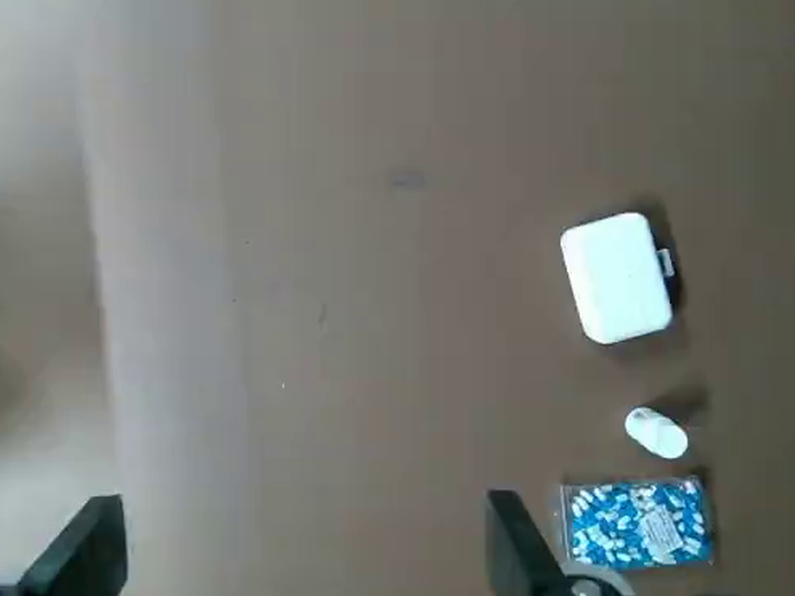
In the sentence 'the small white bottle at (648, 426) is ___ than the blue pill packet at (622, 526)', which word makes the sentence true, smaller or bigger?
smaller

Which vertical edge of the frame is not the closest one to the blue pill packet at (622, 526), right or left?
left

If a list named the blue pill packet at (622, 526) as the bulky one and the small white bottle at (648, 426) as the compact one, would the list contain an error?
no

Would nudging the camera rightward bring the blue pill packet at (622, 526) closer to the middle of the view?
yes

